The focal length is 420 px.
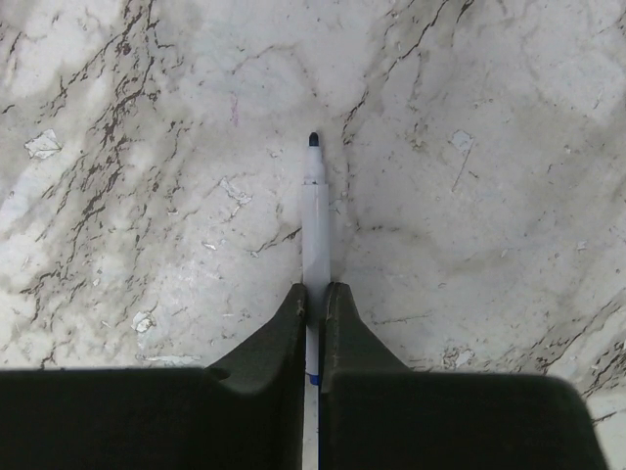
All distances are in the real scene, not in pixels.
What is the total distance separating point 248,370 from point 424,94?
0.11 m

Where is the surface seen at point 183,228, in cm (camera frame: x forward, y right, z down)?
(15.1, -4.5, -0.2)

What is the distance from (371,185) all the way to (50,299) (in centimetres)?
12.2

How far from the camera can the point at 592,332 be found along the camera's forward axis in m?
0.15

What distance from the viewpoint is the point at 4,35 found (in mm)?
142

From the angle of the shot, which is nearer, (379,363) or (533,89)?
(379,363)

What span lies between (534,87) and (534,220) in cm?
4.5

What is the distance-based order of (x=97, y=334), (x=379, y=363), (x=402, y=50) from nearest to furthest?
(x=379, y=363) < (x=402, y=50) < (x=97, y=334)

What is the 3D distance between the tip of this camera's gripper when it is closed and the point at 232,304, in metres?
0.03

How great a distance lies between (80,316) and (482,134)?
0.16 m

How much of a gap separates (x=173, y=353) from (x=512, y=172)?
0.14 m

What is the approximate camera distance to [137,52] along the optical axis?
0.14 m

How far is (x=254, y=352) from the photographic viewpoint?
8.6 cm

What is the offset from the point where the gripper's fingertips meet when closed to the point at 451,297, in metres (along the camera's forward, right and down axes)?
(0.002, 0.048, 0.002)

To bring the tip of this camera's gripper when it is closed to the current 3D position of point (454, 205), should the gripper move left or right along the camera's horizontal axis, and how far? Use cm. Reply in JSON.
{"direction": "right", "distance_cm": 4.7}

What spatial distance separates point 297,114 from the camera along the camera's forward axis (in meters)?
0.14

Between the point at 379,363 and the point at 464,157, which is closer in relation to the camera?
the point at 379,363

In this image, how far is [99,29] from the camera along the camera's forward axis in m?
0.14

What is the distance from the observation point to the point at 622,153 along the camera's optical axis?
14.0 centimetres

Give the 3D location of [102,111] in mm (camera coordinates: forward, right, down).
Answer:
(145, -70, -41)

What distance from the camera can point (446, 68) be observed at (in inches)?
5.44

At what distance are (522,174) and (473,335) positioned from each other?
0.199ft

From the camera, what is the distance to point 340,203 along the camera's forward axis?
14.7cm

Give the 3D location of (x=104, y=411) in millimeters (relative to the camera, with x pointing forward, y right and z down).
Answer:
(32, -16, 13)

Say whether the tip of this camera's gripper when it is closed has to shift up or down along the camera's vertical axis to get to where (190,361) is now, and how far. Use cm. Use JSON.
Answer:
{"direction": "down", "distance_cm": 2.7}

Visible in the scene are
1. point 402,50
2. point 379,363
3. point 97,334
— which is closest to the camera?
point 379,363

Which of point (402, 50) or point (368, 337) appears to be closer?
point (368, 337)
